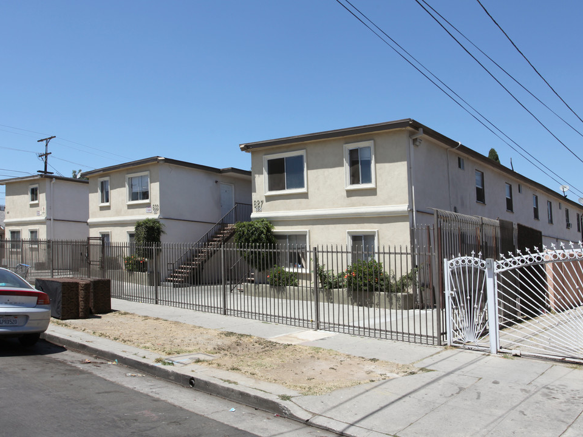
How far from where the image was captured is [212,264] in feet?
72.9

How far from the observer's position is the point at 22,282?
29.8ft

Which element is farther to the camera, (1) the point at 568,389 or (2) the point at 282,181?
(2) the point at 282,181

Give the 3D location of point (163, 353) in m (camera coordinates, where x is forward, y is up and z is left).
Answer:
(8.27, -2.29, 2.16)

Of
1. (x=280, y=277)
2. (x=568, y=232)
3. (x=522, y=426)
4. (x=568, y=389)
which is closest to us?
(x=522, y=426)

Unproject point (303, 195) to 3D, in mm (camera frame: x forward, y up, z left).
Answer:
(17644, 845, -447)

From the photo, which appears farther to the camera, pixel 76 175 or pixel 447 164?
pixel 76 175

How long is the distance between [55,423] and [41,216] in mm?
26382

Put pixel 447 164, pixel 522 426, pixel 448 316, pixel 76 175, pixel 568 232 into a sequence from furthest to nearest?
pixel 76 175
pixel 568 232
pixel 447 164
pixel 448 316
pixel 522 426

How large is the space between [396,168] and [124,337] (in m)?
9.74

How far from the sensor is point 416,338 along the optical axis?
381 inches

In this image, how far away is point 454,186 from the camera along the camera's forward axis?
59.8ft

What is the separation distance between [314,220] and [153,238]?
26.5 ft

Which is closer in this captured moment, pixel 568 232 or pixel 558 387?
pixel 558 387

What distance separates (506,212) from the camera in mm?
22898

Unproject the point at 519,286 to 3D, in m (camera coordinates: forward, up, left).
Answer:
(11.97, -1.67, -5.56)

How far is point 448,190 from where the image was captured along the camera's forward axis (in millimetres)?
17680

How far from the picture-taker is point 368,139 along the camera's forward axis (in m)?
16.1

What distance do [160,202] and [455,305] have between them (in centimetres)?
1589

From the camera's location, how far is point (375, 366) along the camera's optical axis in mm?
7615

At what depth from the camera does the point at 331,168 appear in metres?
17.0

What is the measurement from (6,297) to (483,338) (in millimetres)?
8283

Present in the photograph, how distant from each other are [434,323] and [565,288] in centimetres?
345
